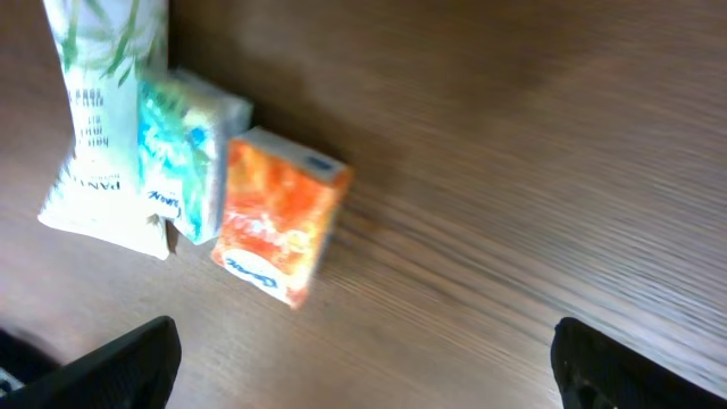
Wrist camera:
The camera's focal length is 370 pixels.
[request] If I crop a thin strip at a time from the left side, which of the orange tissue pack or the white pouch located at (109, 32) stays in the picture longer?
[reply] the orange tissue pack
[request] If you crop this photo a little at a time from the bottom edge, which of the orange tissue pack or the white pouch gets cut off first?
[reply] the orange tissue pack
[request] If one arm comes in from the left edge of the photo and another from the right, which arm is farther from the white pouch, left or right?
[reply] right
